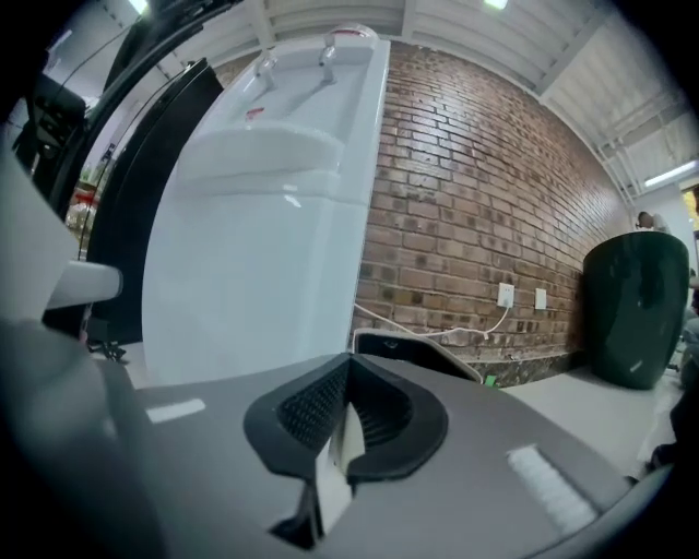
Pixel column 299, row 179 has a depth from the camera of 12.9 centimeters.
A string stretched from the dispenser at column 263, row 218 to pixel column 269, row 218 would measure 0.6 centimeters.
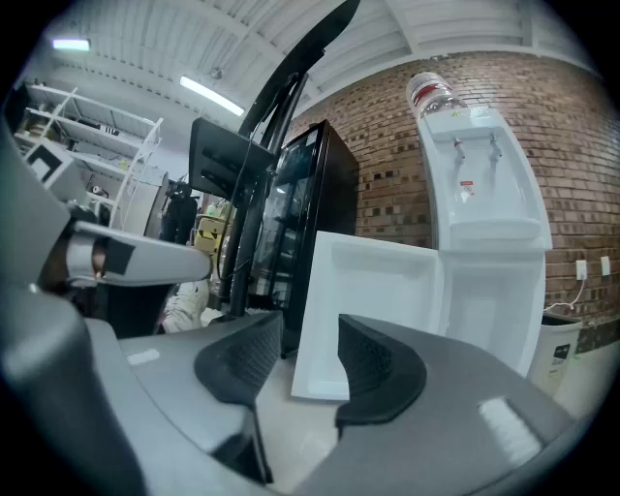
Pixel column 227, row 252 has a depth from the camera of 57.4 centimeters.
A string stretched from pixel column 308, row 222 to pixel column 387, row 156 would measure 72.2 centimeters.
